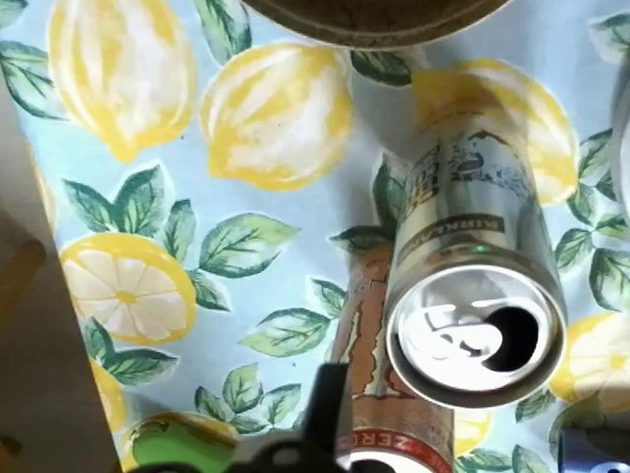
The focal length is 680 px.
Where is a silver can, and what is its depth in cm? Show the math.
Pixel: (473, 308)
Endpoints: (394, 260), (553, 260)
Size in pixels = 553 − 394 = 159 px
True size ≈ 4.9 cm
Depth = focal length × true size ÷ size in pixels = 680 × 4.9 ÷ 159 = 21.0 cm
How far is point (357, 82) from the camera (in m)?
0.32
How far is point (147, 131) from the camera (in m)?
0.34
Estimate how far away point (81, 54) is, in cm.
31.8
